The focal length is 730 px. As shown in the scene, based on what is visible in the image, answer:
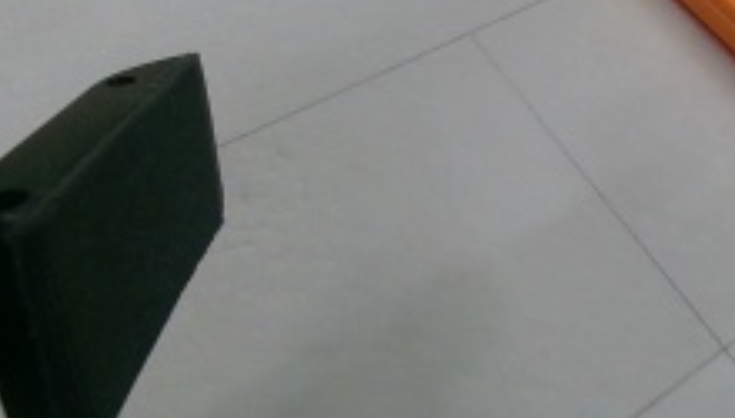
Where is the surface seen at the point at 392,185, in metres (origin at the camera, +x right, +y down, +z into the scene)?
(0.006, -0.005, 0.157)

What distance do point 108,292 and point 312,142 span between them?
8.9cm

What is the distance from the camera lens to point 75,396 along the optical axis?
7.3cm

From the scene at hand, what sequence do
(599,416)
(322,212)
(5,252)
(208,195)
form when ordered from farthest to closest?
(322,212) → (599,416) → (208,195) → (5,252)

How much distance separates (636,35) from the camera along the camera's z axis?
173 millimetres

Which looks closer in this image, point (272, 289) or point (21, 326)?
point (21, 326)

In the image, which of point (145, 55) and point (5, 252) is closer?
point (5, 252)

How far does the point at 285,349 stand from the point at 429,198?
0.137 feet

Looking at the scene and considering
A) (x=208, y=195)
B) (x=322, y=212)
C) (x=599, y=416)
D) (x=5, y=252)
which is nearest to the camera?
(x=5, y=252)

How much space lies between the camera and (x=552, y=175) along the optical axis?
0.156 m

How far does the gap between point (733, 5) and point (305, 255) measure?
117 millimetres

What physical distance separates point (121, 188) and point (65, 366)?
18 mm

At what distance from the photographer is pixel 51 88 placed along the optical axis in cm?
17.1

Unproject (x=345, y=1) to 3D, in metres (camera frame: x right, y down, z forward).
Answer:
(-0.005, -0.052, 0.181)

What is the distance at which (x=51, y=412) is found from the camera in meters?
0.073

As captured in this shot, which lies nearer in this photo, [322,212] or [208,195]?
[208,195]

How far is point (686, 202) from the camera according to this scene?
152 mm

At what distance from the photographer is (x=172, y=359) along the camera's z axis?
0.143 metres

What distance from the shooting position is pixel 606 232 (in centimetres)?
15.0

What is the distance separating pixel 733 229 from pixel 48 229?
134 millimetres

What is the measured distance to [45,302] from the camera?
0.069m

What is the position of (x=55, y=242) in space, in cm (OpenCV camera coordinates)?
(-2.7, 0.3, 6.8)
